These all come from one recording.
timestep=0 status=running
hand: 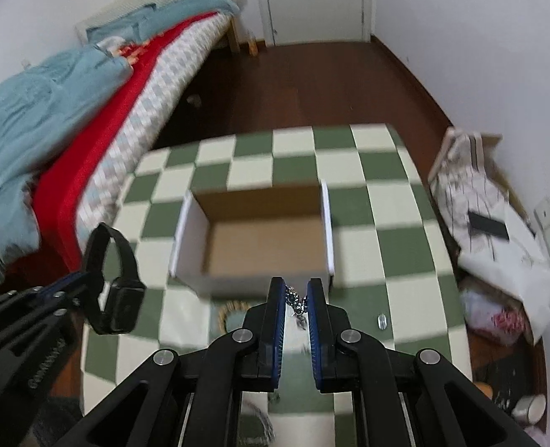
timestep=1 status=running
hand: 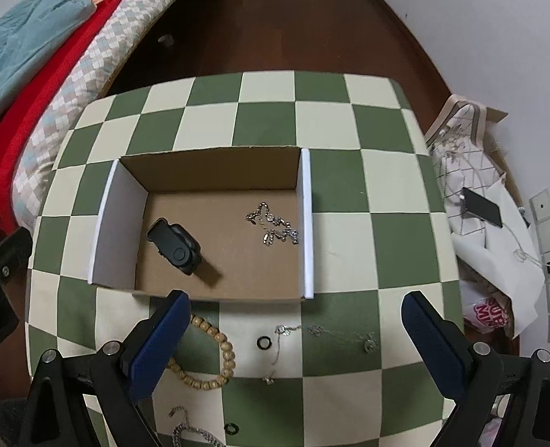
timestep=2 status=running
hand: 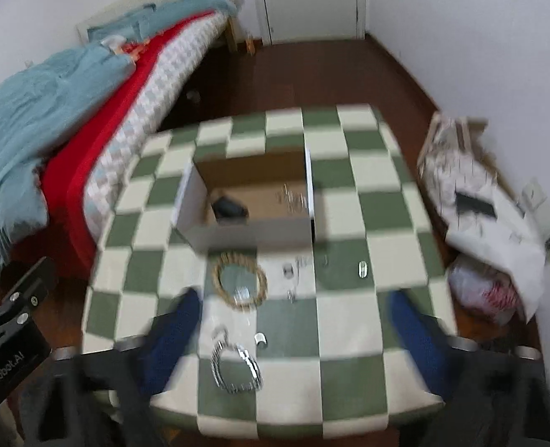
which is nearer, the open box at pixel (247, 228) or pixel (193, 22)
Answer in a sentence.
Looking at the open box at pixel (247, 228) and pixel (193, 22), what sits nearer the lens is the open box at pixel (247, 228).
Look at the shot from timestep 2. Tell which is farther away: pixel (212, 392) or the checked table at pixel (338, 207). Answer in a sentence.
Between pixel (212, 392) and the checked table at pixel (338, 207), the more distant from the lens is the checked table at pixel (338, 207).
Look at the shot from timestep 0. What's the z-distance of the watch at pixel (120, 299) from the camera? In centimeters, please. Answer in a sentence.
The watch at pixel (120, 299) lies at roughly 13.5 cm from the camera.
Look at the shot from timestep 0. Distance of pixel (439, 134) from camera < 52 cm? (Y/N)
N
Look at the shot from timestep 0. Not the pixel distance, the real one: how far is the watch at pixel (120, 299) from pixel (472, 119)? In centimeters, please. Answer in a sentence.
Measured in 3D, the distance from the watch at pixel (120, 299) to pixel (472, 119) is 121.1 cm.
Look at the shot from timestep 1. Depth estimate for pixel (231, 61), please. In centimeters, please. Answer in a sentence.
The distance between the camera and pixel (231, 61) comes out to 97.8 cm.
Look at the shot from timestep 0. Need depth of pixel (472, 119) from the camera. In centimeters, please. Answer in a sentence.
Pixel (472, 119) lies at roughly 77.2 cm from the camera.
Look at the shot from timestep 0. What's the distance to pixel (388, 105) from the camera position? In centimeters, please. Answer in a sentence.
In camera coordinates, pixel (388, 105) has a depth of 118.6 cm.
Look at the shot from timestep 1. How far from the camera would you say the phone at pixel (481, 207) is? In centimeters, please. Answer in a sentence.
The distance from the camera to the phone at pixel (481, 207) is 48.7 cm.
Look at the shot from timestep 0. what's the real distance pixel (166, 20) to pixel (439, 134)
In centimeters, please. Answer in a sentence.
The straight-line distance between pixel (166, 20) and pixel (439, 134) is 182.7 cm.
